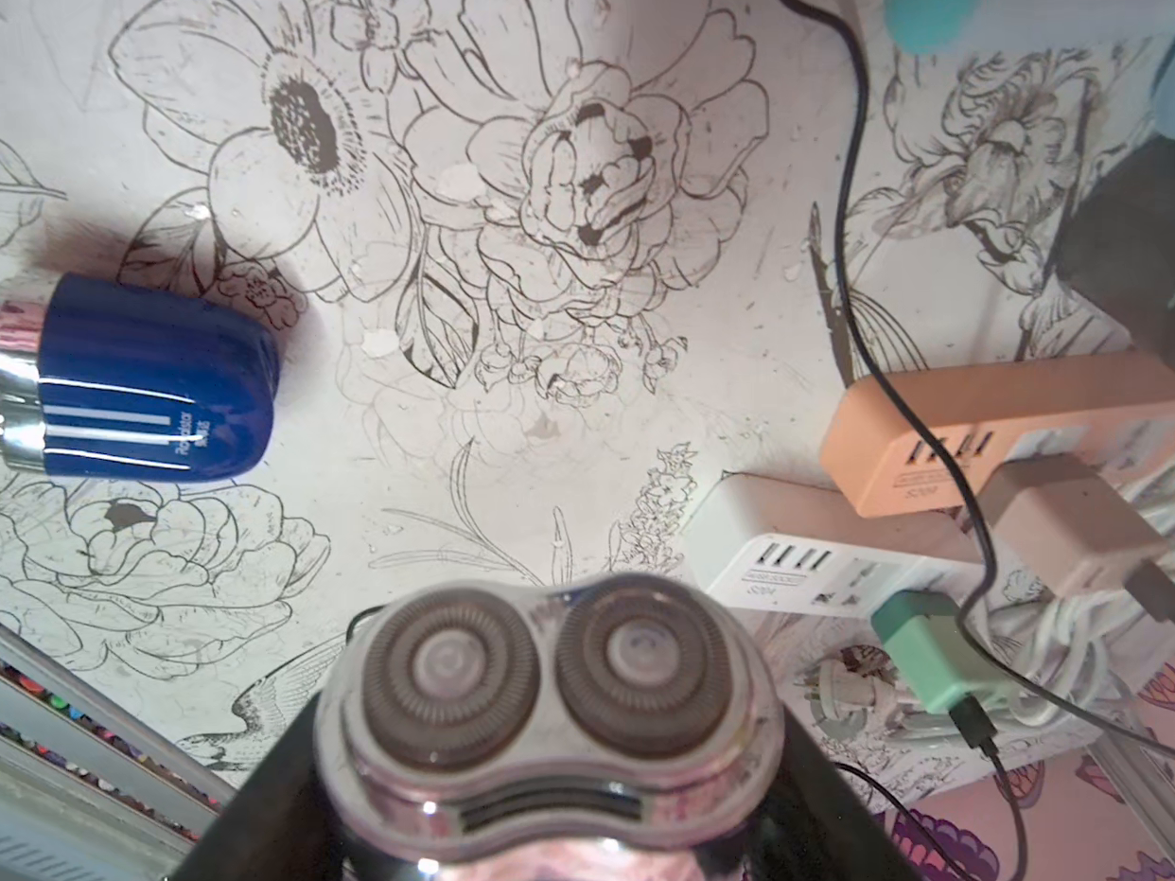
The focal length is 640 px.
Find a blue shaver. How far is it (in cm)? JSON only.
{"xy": [129, 378], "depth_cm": 16.1}
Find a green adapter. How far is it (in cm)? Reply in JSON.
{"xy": [949, 675], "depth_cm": 28.5}
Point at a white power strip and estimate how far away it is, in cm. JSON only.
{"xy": [779, 544], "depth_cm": 26.9}
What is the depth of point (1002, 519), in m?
0.263
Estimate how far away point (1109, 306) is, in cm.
22.5
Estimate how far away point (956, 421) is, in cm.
24.7
